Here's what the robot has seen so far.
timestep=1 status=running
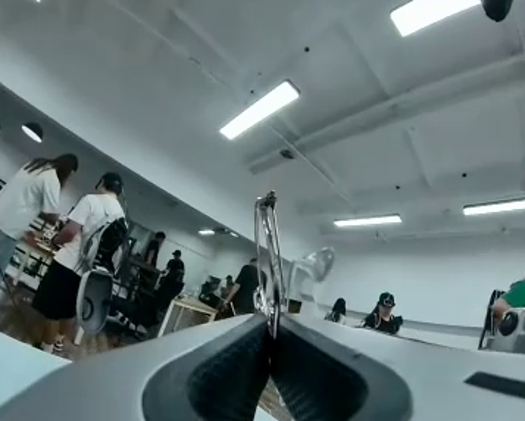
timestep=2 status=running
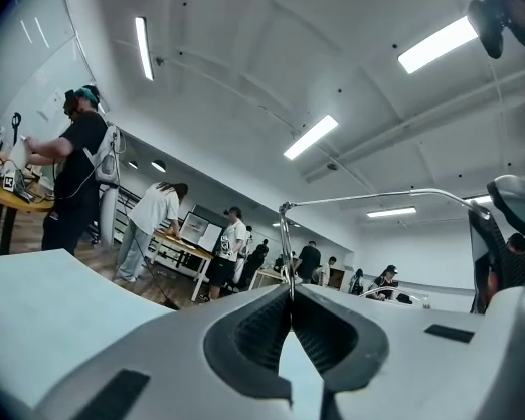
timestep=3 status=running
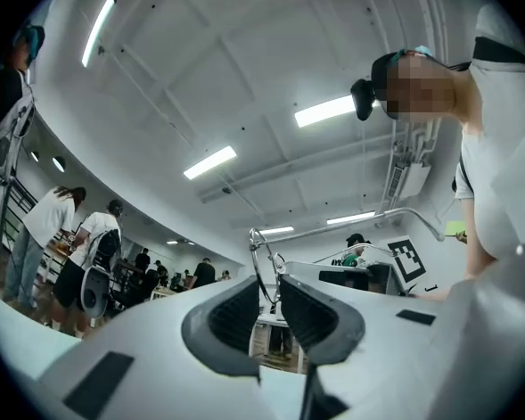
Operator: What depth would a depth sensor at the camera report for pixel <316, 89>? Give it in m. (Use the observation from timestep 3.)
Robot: 1.60
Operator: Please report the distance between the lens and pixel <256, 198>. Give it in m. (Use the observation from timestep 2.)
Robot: 3.45
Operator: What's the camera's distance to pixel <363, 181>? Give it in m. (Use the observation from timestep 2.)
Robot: 3.00
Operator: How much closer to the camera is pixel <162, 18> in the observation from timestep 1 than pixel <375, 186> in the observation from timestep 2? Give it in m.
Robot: 0.76
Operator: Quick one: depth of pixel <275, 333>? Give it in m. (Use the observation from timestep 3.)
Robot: 2.34
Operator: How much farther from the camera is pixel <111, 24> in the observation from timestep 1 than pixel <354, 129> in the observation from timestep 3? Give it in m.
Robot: 0.35
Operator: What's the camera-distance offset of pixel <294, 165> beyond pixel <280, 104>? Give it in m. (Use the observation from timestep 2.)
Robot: 1.35
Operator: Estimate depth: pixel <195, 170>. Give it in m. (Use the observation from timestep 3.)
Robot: 2.14
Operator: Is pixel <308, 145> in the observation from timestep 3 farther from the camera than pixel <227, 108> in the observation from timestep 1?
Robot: Nope
